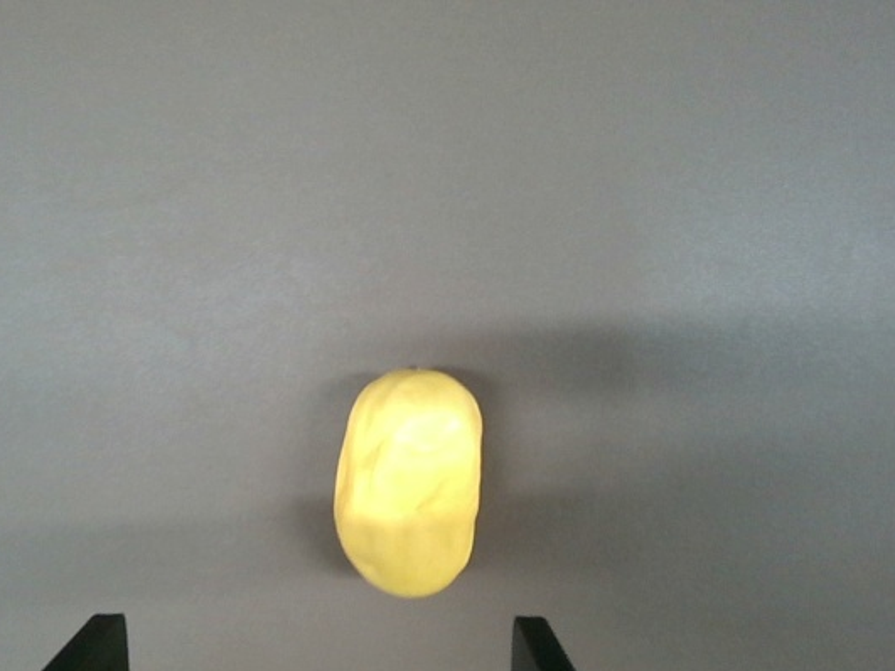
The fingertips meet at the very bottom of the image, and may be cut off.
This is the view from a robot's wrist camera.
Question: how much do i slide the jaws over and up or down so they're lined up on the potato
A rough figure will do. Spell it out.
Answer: Right by twenty-six millimetres, then up by thirty-two millimetres

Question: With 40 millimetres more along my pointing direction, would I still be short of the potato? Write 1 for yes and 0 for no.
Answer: 1

